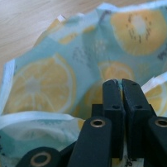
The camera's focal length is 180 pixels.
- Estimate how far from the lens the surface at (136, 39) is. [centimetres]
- 13.5 cm.
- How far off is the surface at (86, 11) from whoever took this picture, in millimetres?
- 367 mm.
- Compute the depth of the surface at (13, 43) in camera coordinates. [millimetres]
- 301 mm.
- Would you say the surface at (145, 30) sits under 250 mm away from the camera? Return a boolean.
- True
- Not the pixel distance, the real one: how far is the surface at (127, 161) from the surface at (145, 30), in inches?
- 3.7 in.
